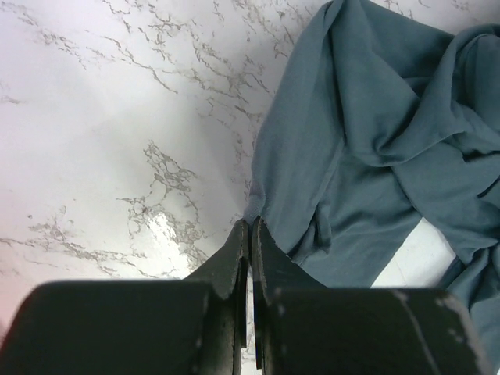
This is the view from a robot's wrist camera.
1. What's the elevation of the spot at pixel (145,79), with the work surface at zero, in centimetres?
0 centimeters
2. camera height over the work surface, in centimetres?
27 centimeters
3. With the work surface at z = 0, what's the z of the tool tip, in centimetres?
13 centimeters
